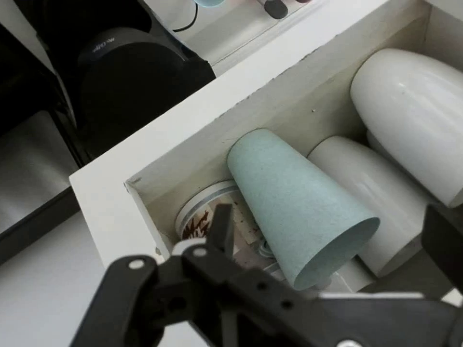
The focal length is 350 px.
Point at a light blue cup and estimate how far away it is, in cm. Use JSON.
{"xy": [319, 225], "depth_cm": 25.9}
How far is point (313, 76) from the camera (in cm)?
32.0
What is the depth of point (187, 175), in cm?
31.4
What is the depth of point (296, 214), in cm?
27.0
